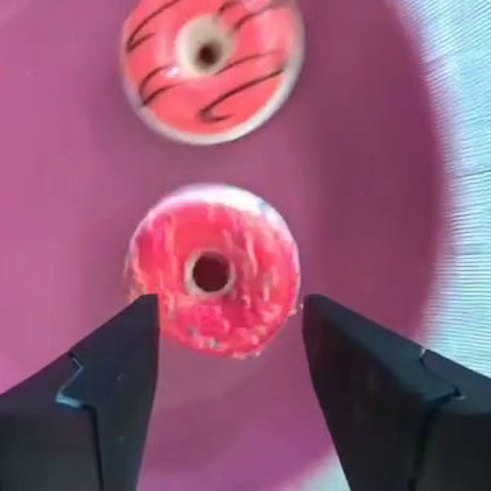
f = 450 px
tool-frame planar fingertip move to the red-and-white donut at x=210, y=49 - 0.7 centimetres left, 6.2 centimetres up
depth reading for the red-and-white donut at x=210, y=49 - 11.7 centimetres
